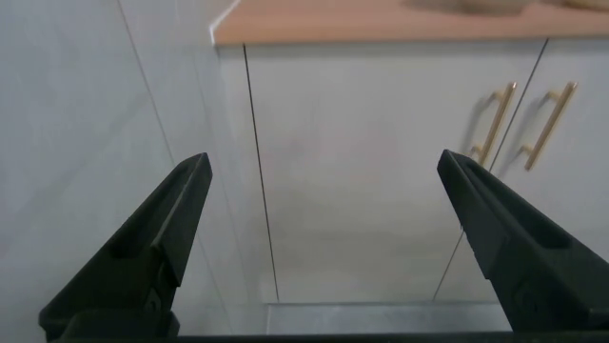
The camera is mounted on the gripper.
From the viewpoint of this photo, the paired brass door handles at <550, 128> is 456mm away.
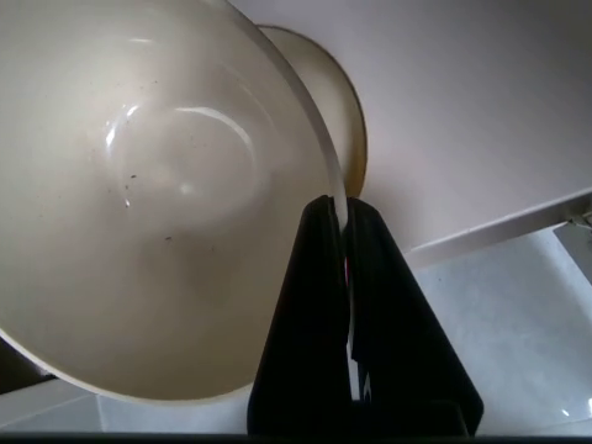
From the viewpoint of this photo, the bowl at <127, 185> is 187mm away.
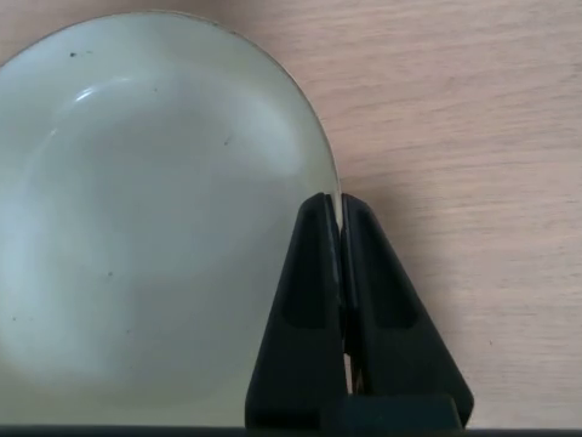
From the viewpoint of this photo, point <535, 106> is 153mm away.
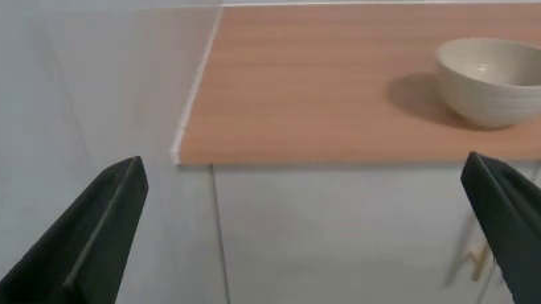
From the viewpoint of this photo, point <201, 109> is 553mm away.
